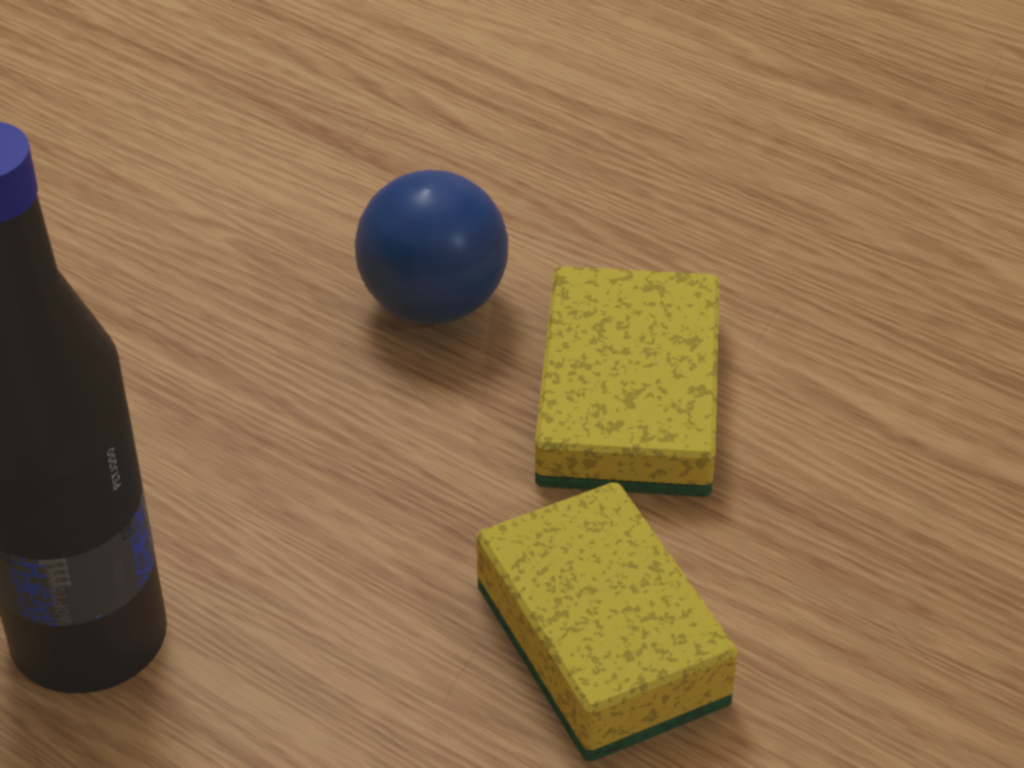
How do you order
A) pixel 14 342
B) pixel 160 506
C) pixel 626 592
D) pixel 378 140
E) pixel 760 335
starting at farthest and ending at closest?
pixel 378 140 → pixel 760 335 → pixel 160 506 → pixel 626 592 → pixel 14 342

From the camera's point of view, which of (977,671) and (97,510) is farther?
(977,671)

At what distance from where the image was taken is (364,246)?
35.31 inches

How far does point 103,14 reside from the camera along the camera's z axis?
43.32 inches

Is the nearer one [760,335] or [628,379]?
[628,379]

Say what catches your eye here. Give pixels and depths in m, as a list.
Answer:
- sponge (605, 621): 0.767 m

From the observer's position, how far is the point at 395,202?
890mm

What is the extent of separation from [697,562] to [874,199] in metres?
0.244

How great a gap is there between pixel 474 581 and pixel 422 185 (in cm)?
17.7

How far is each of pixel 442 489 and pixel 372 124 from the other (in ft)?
0.808

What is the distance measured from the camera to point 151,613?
2.571 ft

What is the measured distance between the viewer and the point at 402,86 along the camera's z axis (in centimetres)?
105.5

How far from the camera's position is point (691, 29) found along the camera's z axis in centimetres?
108.9

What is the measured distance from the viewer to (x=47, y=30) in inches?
42.92

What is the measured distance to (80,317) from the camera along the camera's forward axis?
0.692 meters

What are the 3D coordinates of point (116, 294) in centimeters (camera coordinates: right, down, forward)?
(-17.7, -4.0, 94.4)

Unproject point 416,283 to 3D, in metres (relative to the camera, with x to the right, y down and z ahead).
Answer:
(-0.040, -0.042, 0.887)

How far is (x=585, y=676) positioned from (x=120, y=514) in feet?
0.568
